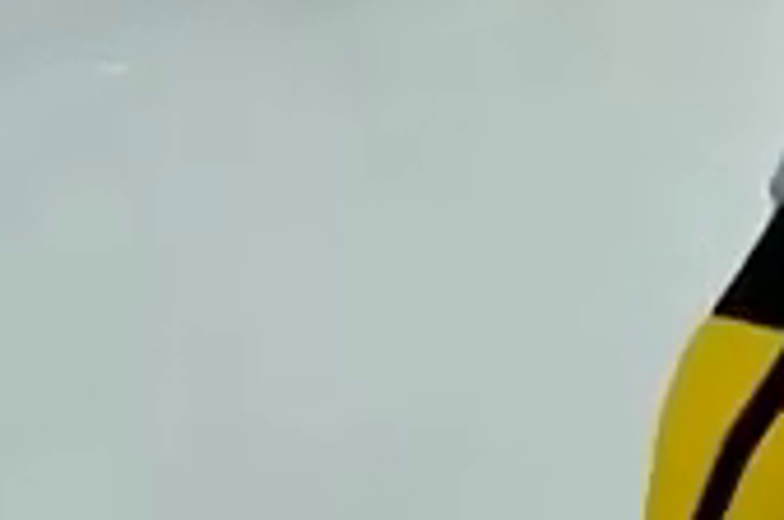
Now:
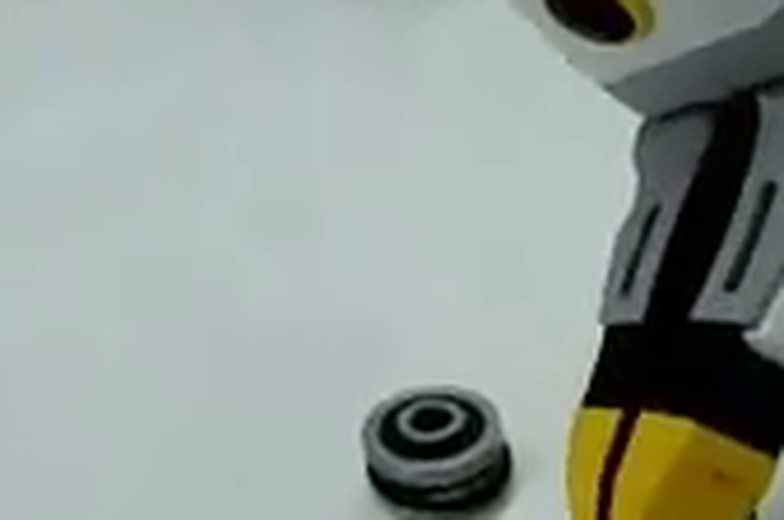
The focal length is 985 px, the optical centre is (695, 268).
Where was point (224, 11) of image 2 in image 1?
[115, 17]
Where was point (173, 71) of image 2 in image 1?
[53, 93]
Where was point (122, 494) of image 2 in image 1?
out of view
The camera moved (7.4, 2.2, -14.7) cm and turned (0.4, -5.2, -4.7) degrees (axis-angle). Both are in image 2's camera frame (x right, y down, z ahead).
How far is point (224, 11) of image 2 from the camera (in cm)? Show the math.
Same point in image 1: (115, 17)
Lens distortion: too large to triangulate
Depth by eye ≈ 76.9 cm
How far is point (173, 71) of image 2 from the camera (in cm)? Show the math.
Same point in image 1: (53, 93)
Lens distortion: too large to triangulate
Depth by eye ≈ 62.0 cm
